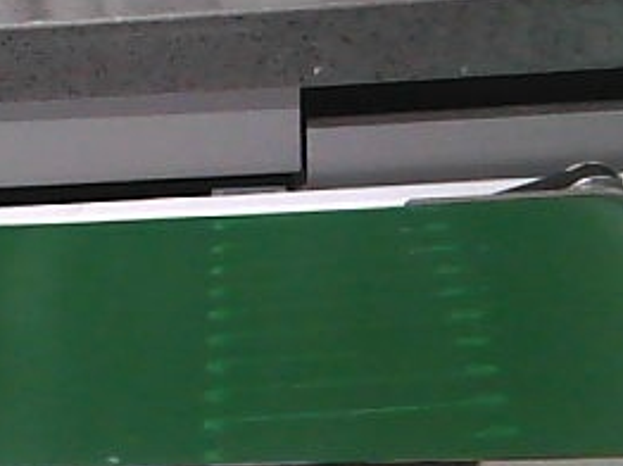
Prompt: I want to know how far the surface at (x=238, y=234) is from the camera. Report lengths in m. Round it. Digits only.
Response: 0.40

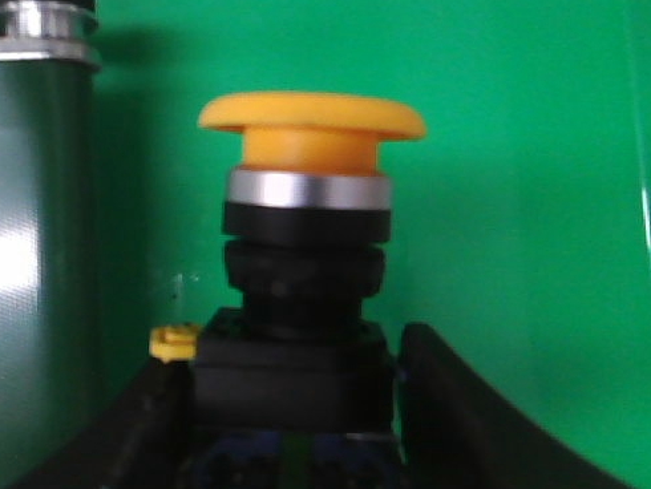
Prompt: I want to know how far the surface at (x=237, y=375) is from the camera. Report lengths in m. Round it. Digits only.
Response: 0.10

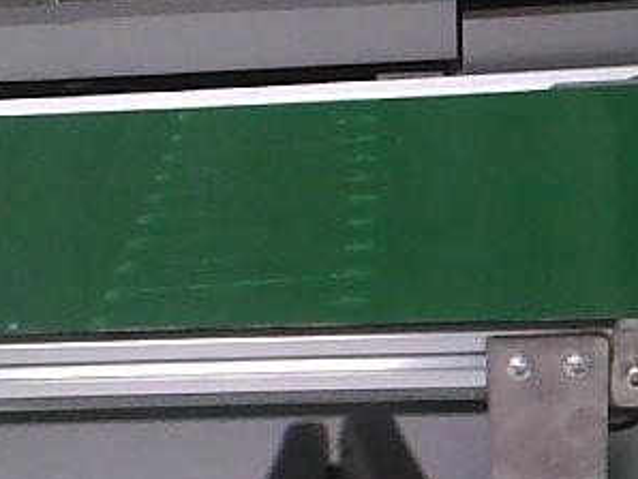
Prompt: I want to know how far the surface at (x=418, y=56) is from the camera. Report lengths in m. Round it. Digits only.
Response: 0.58

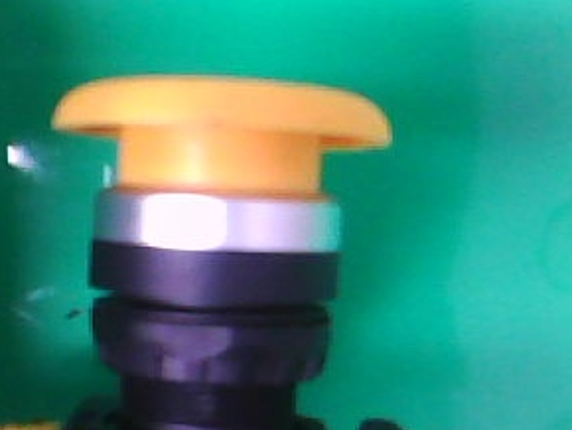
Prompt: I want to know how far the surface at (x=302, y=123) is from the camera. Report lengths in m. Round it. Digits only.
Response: 0.10

